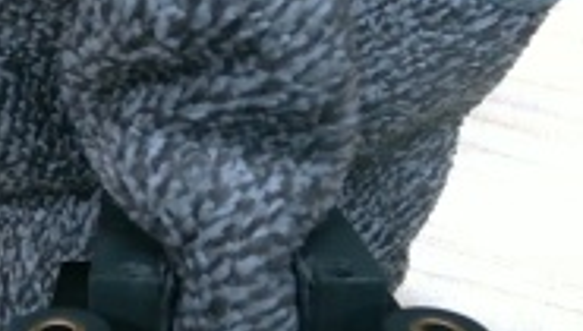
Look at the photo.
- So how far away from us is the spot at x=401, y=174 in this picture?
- 11.1 centimetres
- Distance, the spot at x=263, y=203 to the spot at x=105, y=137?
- 1.9 centimetres
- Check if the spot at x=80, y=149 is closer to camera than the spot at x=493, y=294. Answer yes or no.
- Yes
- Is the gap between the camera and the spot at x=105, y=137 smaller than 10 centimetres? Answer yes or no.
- Yes
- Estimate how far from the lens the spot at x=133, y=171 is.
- 7.6 centimetres
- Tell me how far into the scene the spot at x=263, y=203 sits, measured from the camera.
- 7.7 centimetres
